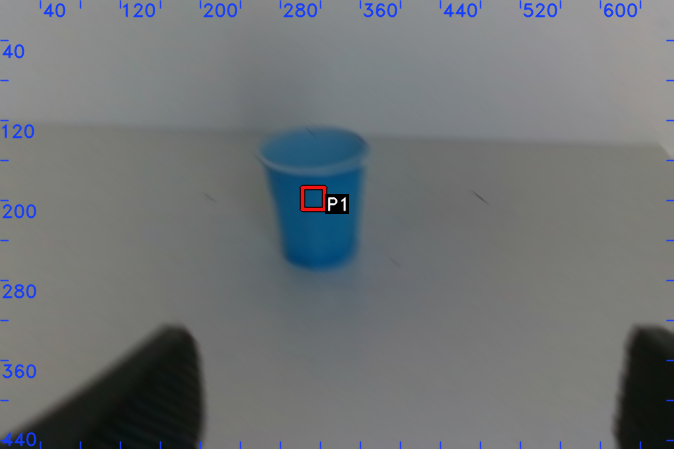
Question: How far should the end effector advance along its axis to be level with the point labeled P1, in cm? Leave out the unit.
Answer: 28.6

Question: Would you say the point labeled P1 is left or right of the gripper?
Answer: left

